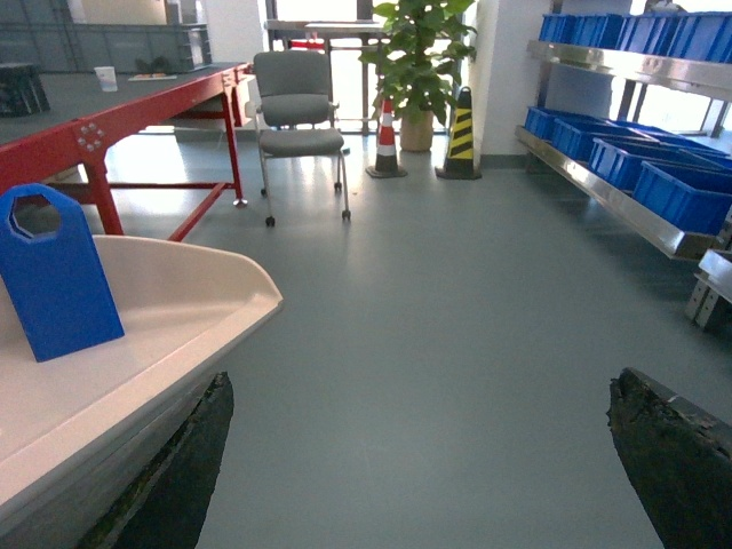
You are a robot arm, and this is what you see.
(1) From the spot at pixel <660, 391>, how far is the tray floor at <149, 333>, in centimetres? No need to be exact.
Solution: ~27 centimetres
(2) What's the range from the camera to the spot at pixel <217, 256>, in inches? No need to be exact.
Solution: ~12 inches
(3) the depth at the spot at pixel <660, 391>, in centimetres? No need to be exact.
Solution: ~9 centimetres
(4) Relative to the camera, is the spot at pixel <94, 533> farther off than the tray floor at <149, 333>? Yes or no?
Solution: no
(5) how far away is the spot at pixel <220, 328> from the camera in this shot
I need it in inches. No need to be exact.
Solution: ~10 inches
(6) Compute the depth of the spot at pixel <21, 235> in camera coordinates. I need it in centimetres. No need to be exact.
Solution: ~25 centimetres
